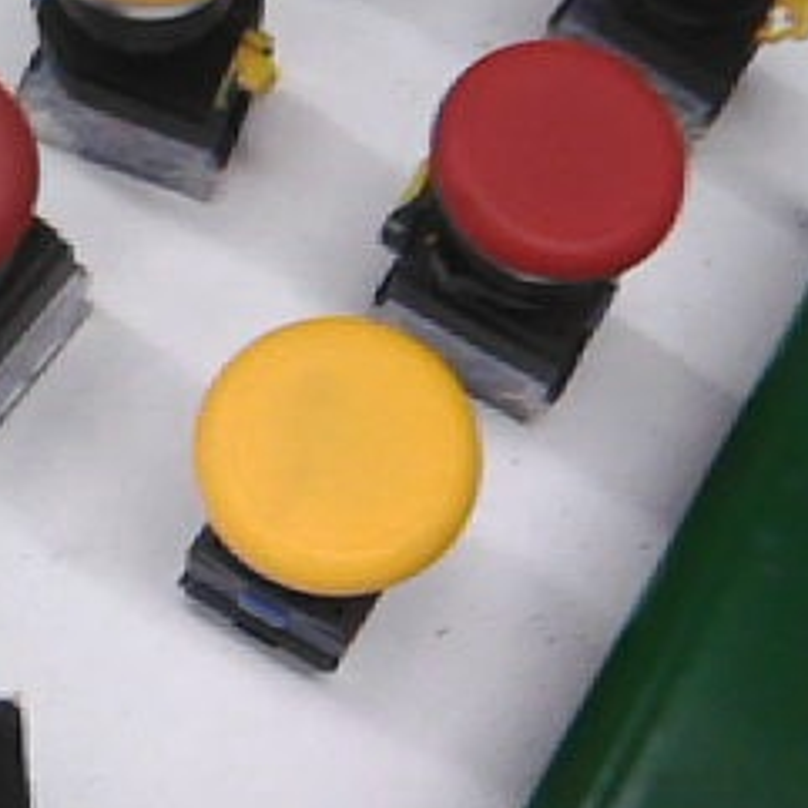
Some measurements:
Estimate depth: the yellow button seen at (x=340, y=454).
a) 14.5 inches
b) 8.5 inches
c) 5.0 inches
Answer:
b
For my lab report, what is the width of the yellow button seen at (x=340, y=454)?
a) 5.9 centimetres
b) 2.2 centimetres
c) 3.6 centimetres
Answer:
c
